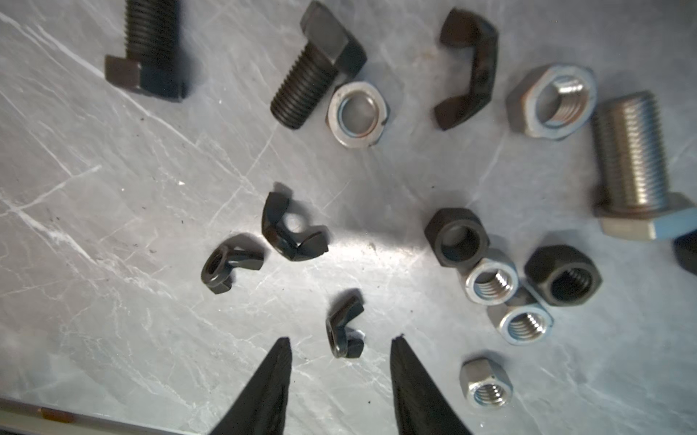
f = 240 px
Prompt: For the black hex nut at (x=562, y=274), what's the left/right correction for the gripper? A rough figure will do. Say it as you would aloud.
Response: right: ten centimetres

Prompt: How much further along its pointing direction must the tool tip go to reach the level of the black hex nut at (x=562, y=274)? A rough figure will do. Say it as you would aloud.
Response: three centimetres

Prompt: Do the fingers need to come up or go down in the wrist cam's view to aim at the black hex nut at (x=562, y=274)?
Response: up

